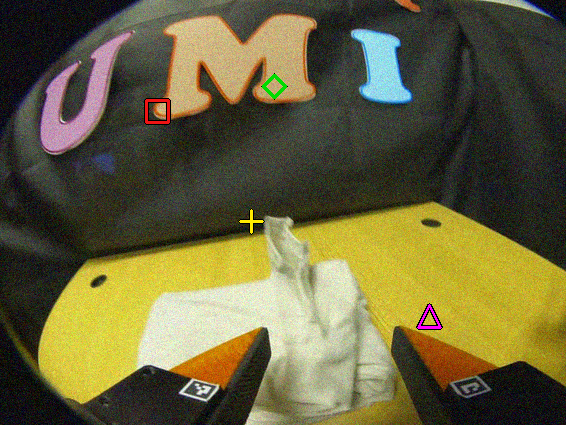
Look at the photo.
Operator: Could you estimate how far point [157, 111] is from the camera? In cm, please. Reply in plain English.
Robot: 38.0 cm from the camera.
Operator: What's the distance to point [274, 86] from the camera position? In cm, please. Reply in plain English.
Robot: 42.6 cm or so.
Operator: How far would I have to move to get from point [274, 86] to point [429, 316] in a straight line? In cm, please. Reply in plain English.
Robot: approx 54.4 cm
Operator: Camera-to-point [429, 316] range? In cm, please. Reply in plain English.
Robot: Approximately 24.6 cm.
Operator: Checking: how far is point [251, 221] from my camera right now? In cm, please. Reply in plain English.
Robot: Looks like 53.6 cm.
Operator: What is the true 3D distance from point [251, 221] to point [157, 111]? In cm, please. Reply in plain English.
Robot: roughly 34.9 cm
